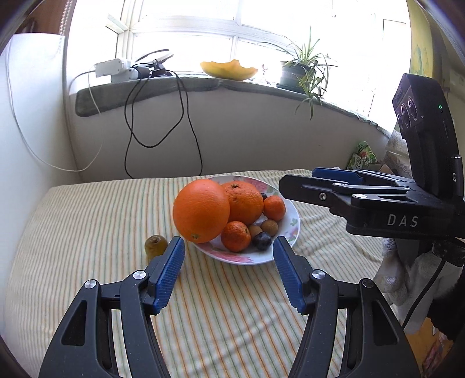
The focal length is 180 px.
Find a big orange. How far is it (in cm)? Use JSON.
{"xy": [200, 208], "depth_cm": 17.6}
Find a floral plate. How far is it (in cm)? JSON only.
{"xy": [289, 225], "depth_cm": 25.3}
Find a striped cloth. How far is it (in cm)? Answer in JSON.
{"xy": [228, 320], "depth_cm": 15.7}
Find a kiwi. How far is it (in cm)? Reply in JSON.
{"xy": [268, 226], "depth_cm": 24.4}
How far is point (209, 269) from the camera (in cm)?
21.1
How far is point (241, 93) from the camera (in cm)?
45.8
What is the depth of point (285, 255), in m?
0.094
